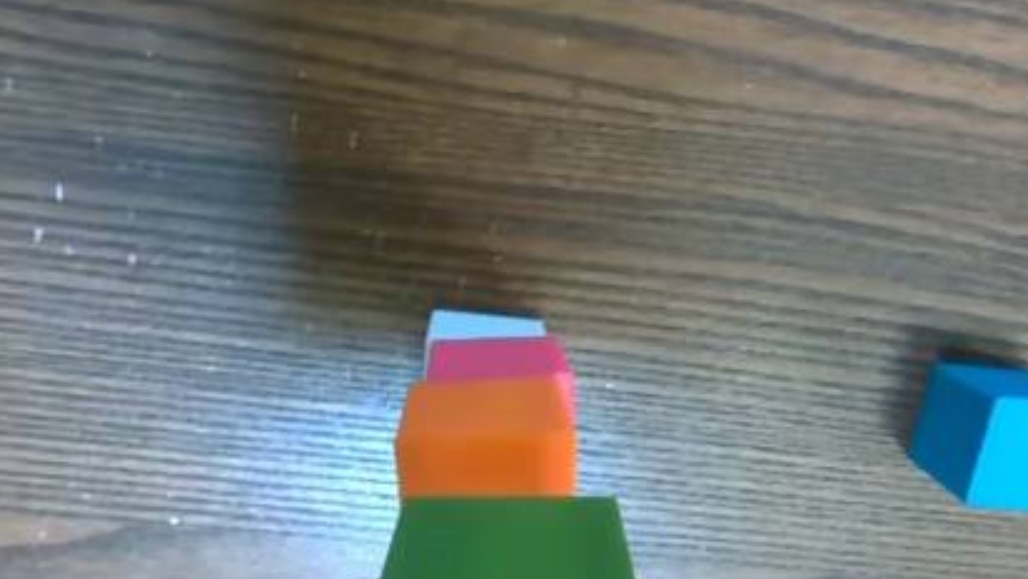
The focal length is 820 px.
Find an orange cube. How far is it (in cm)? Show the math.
Pixel: (487, 437)
Edge pixels: (397, 437), (574, 435)
Span in pixels = sqrt((574 - 397)^2 + (437 - 435)^2) = 177 px
True span ≈ 2.7 cm
Distance from the camera = focal length * true span / span in pixels = 820 * 2.7 / 177 = 12.5 cm
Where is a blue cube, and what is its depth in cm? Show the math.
Pixel: (1009, 428)
Edge pixels: (988, 508), (1027, 373)
Span in pixels = sqrt((1027 - 988)^2 + (508 - 373)^2) = 141 px
True span ≈ 3.3 cm
Distance from the camera = focal length * true span / span in pixels = 820 * 3.3 / 141 = 19.2 cm
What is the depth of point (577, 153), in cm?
18.2
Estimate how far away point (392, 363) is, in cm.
19.4
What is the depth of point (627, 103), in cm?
17.9
